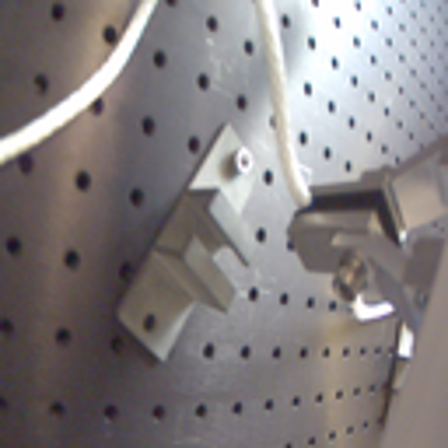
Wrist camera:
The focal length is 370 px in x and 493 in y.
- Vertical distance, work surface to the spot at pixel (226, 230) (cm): 2.8
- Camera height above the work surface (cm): 15.2
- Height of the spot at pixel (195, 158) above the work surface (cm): 0.0
